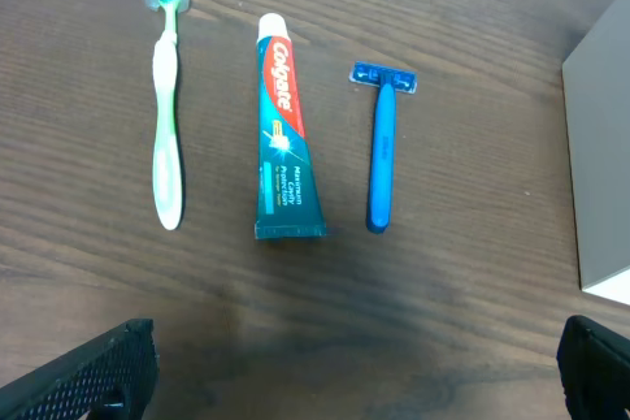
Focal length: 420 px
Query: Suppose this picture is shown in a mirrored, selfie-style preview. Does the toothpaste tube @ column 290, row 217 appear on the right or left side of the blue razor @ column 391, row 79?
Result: right
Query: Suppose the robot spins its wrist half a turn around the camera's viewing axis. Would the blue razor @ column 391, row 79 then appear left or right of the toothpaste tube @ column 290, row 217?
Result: left
